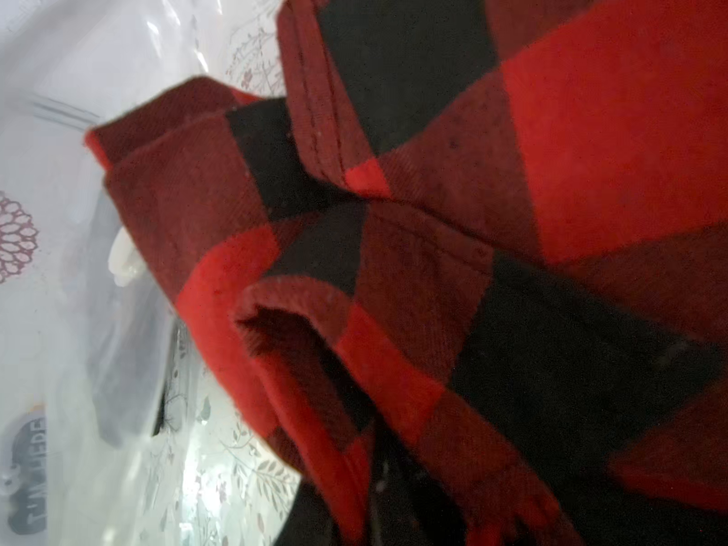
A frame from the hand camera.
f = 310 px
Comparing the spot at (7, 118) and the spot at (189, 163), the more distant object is the spot at (7, 118).
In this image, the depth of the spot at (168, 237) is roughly 8 centimetres.
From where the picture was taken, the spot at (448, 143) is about 7 centimetres away.
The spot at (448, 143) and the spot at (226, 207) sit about 6 centimetres from each other.
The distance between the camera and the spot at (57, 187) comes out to 58 centimetres.
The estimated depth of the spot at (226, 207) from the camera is 8 centimetres.
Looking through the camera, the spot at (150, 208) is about 8 centimetres away.
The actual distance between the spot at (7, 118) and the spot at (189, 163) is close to 79 centimetres.
